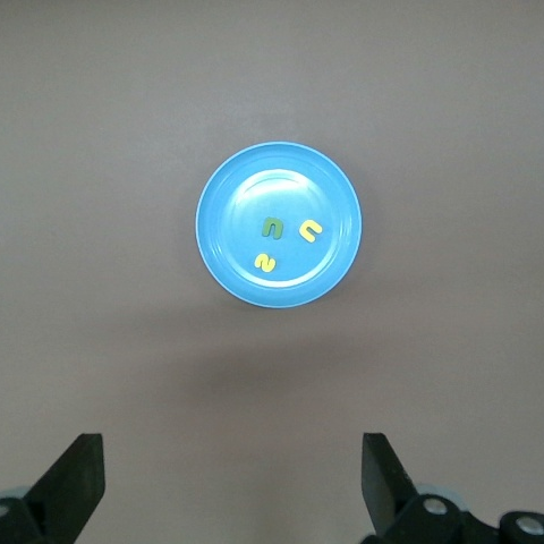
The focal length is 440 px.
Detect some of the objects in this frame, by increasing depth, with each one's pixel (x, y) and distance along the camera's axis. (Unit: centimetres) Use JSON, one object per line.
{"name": "blue plate", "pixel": [279, 223], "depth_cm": 53.9}
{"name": "yellow letter", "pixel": [265, 263], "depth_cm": 54.5}

